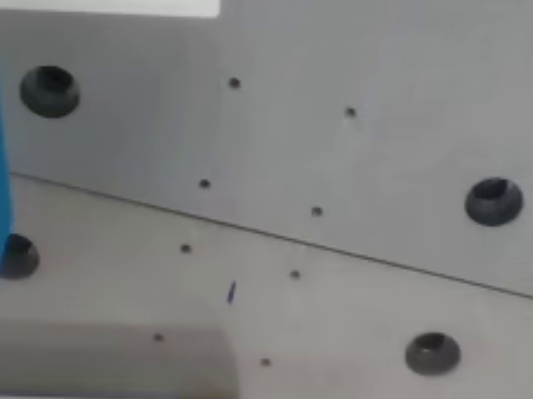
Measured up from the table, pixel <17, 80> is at 0.0 centimetres.
